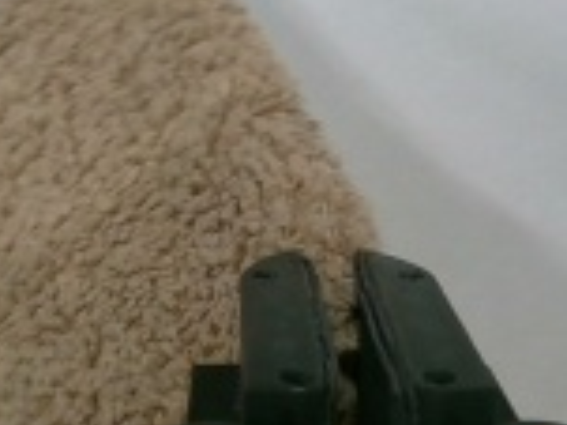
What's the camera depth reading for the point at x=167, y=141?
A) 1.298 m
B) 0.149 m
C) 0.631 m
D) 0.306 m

B

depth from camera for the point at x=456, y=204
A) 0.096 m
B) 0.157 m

B

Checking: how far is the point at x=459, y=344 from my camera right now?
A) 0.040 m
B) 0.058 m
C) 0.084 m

C

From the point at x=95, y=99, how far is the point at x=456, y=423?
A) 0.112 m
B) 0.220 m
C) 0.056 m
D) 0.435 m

A

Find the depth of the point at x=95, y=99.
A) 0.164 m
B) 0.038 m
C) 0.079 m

A

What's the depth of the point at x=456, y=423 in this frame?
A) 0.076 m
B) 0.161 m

A

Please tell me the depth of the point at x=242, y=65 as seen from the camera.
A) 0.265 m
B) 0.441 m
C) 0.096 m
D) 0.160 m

D

